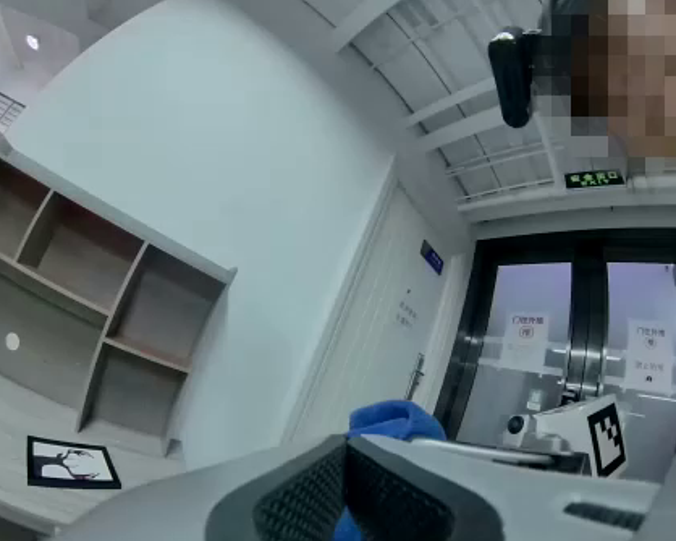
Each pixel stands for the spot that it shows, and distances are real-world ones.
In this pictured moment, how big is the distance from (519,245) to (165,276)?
2.527 meters

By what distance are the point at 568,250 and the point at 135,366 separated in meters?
2.824

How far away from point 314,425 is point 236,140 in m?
1.258

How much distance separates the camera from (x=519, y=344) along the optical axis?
5.041 ft

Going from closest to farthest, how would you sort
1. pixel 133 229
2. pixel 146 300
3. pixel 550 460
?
pixel 550 460 < pixel 133 229 < pixel 146 300

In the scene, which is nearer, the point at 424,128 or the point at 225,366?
the point at 225,366

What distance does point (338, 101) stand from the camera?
4.036 ft

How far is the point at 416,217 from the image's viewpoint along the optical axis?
1600 mm

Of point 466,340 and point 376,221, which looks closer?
point 376,221

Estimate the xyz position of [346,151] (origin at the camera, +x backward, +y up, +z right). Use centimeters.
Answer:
(-122.3, 60.6, 4.1)

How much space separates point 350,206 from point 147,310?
3.093 feet

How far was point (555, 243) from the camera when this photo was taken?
5.589 feet

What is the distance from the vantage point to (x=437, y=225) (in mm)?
1747

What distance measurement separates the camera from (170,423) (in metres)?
0.534

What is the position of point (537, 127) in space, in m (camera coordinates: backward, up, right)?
(-1.292, 1.027, 1.290)

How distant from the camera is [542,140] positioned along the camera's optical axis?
1303 millimetres

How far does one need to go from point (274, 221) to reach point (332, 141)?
1.757 ft

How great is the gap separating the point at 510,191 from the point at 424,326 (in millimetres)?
1337

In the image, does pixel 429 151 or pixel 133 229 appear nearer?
pixel 133 229

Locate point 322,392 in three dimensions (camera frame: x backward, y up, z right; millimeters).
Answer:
(-1036, -564, -76)

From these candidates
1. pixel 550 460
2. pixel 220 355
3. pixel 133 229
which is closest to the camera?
pixel 550 460

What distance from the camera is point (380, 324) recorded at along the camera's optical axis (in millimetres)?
1313

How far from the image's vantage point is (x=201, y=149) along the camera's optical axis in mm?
802
